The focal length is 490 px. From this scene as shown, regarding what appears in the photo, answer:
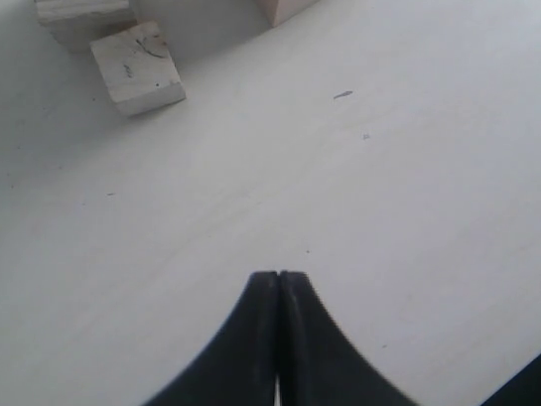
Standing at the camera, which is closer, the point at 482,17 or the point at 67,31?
the point at 67,31

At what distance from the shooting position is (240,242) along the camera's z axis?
1.043 ft

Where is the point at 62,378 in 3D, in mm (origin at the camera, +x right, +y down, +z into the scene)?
(-127, 106, 308)

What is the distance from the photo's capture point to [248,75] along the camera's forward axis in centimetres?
32.2

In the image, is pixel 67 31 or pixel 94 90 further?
pixel 94 90

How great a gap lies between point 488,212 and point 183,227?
0.204 metres

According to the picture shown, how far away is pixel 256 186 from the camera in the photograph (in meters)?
0.320

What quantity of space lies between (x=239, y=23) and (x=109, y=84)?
0.326 ft

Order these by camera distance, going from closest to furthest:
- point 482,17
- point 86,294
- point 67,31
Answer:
1. point 67,31
2. point 86,294
3. point 482,17

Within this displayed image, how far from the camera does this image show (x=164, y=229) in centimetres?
31.5

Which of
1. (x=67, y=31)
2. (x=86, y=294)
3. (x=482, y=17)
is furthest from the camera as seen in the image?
(x=482, y=17)

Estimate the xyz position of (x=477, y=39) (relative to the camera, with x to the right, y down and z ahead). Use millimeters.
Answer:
(144, -114, 334)

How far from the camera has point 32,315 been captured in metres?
0.308

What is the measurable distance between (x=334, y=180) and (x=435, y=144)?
0.243ft

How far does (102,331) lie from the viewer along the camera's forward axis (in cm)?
31.0

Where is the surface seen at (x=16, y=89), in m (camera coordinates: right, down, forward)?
(-0.160, -0.072, 0.311)

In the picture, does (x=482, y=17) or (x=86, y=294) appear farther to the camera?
(x=482, y=17)

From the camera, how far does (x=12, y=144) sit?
0.310m

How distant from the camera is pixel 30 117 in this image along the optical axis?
1.021ft

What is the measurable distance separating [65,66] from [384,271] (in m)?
0.246

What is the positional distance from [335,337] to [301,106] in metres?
0.252

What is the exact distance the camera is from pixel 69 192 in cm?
31.1

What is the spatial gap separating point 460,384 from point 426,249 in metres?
0.089
